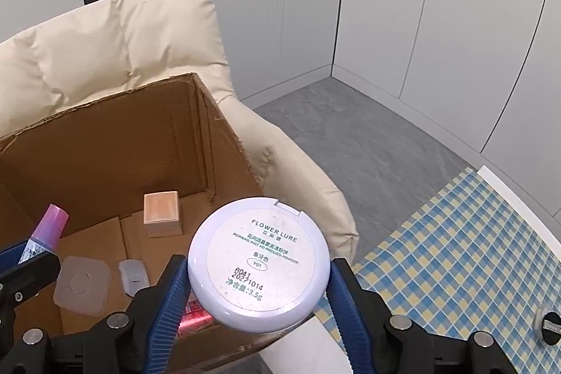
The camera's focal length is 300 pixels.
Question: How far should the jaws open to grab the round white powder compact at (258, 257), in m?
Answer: 0.054

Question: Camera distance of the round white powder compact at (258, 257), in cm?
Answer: 11.1

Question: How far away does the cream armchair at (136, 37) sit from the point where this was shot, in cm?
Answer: 45.5

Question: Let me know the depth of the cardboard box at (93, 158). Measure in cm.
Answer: 34.8

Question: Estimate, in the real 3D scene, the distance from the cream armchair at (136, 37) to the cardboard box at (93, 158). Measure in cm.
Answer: 24.9

